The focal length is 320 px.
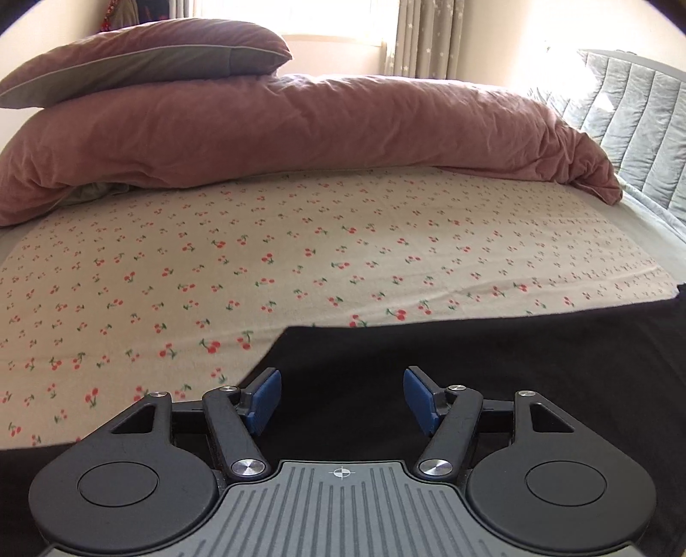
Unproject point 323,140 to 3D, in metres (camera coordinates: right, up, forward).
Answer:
(-0.033, 0.245, 0.469)

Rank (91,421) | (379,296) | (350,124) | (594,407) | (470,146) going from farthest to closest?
(470,146) → (350,124) → (379,296) → (594,407) → (91,421)

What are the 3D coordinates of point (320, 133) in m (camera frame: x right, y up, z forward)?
(-0.038, 0.254, 0.459)

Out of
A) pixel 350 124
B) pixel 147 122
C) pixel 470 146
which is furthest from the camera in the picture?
pixel 470 146

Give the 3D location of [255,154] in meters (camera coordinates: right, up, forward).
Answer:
(-0.137, 0.215, 0.447)

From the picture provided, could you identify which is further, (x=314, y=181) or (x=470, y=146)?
(x=470, y=146)

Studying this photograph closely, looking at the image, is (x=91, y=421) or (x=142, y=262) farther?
(x=142, y=262)

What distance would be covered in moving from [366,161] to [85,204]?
51.9 cm

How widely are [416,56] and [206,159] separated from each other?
86.37 inches

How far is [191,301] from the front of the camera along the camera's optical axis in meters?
0.269

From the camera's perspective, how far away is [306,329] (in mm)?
226

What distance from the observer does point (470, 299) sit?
29.4 centimetres

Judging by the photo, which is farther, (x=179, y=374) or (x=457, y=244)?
(x=457, y=244)

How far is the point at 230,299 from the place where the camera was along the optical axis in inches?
10.80

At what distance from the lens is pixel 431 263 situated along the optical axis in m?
0.335

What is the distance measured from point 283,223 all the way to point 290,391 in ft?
0.798

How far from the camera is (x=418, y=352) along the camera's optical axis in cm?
21.9

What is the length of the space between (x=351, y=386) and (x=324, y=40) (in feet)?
7.840

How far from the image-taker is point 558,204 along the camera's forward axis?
1.877 ft

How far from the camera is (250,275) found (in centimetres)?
30.4

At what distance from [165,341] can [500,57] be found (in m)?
2.442

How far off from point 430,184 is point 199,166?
392 millimetres

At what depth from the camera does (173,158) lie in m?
0.411
